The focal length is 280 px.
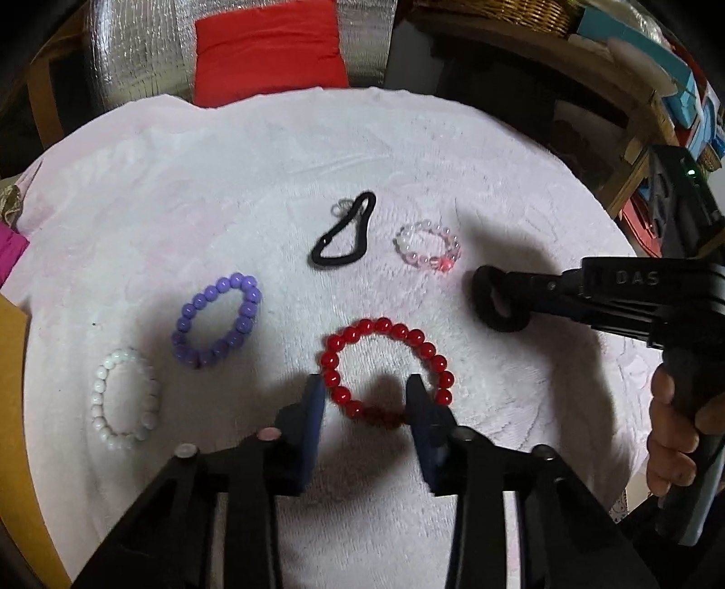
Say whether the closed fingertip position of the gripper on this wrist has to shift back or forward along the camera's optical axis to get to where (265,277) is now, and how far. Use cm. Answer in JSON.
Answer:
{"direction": "forward", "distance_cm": 3.1}

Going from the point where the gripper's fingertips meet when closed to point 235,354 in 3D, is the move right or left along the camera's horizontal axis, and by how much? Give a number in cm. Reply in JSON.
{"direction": "left", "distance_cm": 6.7}

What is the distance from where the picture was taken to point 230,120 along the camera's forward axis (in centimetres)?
31.3

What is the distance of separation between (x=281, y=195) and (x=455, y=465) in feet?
0.687

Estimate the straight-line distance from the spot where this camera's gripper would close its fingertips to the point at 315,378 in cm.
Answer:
2.6

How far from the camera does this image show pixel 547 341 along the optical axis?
158 mm

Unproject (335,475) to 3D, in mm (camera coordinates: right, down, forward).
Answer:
(-12, 75, 112)

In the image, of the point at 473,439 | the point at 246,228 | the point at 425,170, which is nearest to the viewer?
the point at 473,439

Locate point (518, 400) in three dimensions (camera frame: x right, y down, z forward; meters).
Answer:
(0.089, 0.051, 0.136)

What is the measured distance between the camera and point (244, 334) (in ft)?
0.462

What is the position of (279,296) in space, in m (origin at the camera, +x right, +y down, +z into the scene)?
(-0.047, -0.009, 0.156)

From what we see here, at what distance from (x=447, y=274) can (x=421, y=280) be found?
2.0 centimetres

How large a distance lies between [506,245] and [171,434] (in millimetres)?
266

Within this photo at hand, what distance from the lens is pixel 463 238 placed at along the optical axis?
7.77 inches

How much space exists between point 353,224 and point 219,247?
9.5cm

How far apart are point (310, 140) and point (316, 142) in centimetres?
1.1

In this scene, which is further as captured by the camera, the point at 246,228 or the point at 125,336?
the point at 246,228

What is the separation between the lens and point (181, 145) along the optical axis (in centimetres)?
26.9

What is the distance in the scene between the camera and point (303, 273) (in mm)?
165

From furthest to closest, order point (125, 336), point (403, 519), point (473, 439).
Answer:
point (125, 336) > point (403, 519) > point (473, 439)

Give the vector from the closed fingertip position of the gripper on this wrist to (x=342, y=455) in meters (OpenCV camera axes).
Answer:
(-0.009, 0.032, -0.014)

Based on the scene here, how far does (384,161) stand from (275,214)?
125 mm

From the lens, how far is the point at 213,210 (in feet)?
0.622

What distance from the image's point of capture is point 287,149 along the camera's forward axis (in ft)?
0.816

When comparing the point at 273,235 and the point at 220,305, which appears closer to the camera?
the point at 220,305

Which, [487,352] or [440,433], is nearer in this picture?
[440,433]

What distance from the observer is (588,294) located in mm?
98
